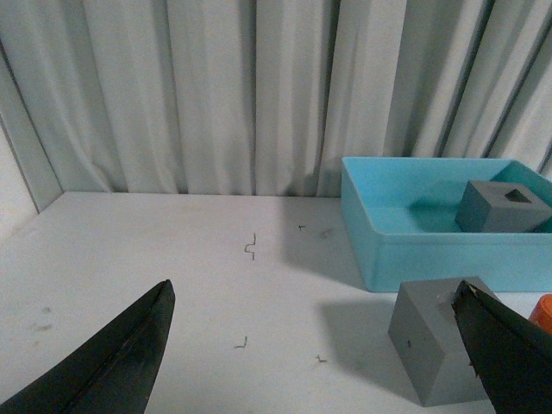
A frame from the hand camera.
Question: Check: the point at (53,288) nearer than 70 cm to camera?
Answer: yes

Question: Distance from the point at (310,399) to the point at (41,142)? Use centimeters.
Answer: approx. 61.2 cm

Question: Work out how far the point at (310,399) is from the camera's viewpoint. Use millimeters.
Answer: approx. 332 mm

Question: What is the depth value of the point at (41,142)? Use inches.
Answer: approx. 24.0 in

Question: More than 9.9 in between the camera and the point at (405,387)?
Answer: yes

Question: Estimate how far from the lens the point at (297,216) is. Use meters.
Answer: approx. 0.617 m

